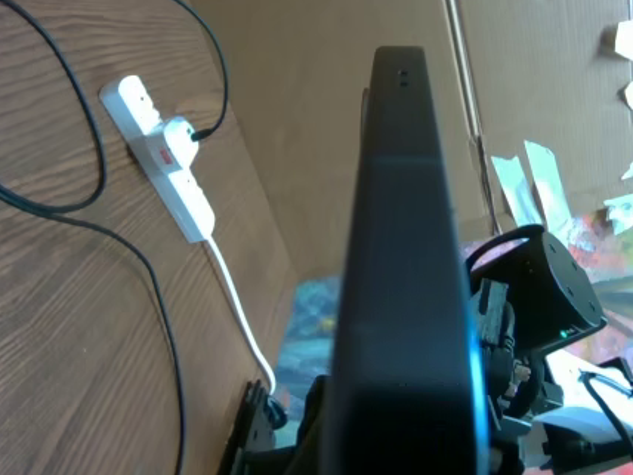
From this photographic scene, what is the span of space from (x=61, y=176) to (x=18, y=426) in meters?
0.207

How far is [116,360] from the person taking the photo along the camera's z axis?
0.438 metres

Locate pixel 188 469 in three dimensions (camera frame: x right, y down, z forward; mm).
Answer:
(-128, 235, 493)

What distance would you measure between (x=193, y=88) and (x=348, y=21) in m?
0.294

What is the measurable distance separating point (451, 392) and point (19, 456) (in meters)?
0.370

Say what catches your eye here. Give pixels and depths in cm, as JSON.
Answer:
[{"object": "socket", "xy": [164, 153], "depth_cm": 54.1}]

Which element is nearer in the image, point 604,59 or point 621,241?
point 604,59

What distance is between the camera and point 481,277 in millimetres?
259

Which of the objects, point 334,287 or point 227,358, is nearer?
point 227,358

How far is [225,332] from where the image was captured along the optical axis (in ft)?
2.145

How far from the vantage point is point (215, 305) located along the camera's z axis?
64.6 centimetres

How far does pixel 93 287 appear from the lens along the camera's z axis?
43.6 cm

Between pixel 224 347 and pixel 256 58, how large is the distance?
0.525 meters

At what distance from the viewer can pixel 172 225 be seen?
1.958 ft

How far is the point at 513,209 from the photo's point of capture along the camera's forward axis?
93.7cm

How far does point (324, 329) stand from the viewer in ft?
3.617

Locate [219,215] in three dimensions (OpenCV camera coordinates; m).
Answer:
(-0.143, -0.033, 0.740)

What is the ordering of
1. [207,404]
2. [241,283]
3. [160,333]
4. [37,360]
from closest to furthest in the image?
[37,360], [160,333], [207,404], [241,283]
